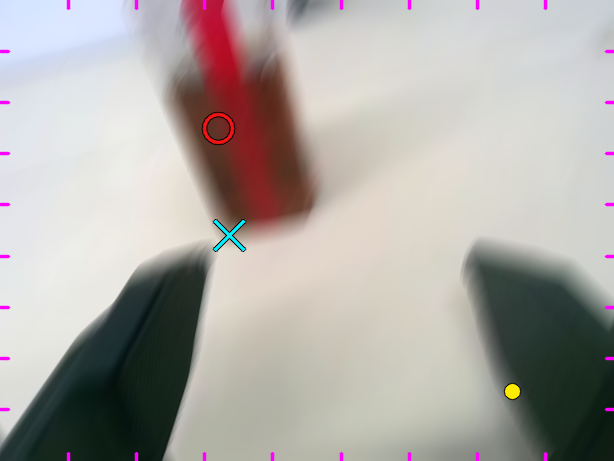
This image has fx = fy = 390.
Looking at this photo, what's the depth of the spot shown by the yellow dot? 8.0 cm
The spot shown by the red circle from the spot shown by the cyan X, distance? 5.6 cm
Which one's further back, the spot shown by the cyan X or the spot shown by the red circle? the spot shown by the cyan X
